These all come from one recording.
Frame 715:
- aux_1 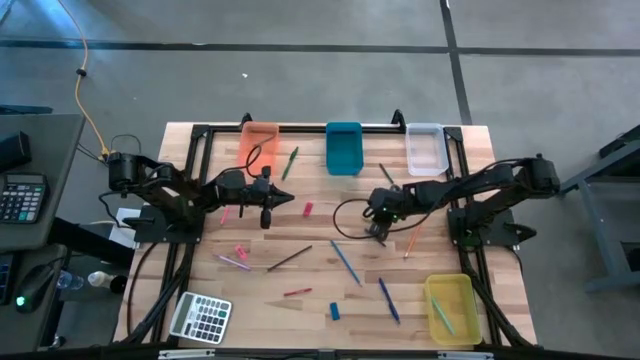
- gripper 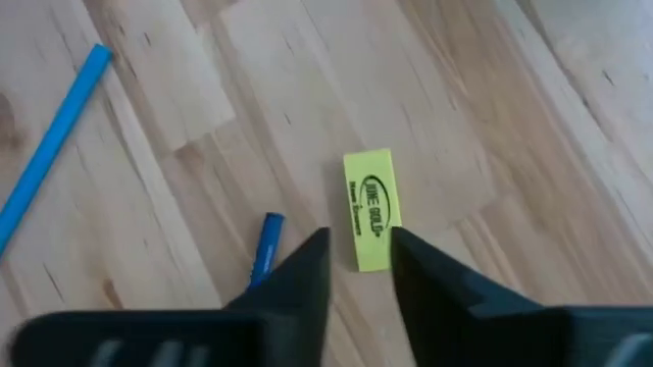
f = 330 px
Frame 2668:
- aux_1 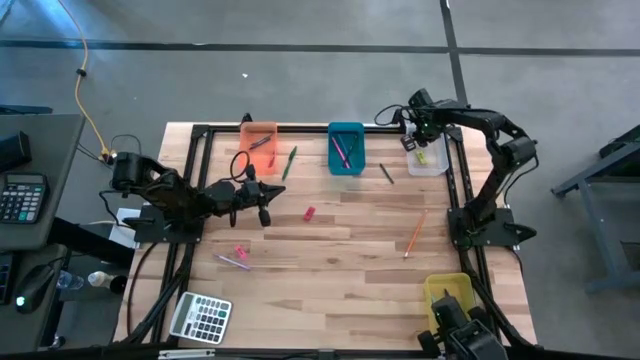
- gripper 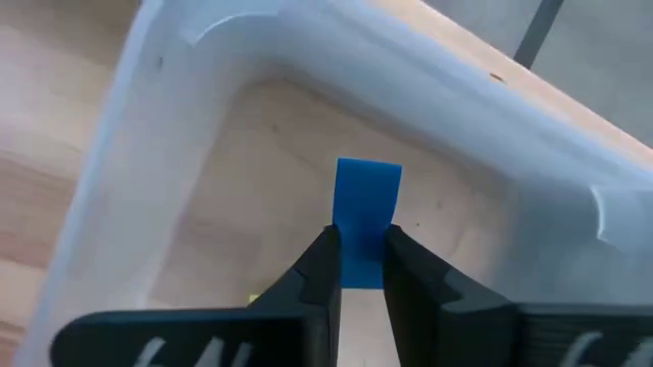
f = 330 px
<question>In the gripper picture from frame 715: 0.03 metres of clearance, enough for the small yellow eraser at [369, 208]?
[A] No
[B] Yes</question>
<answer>[B] Yes</answer>
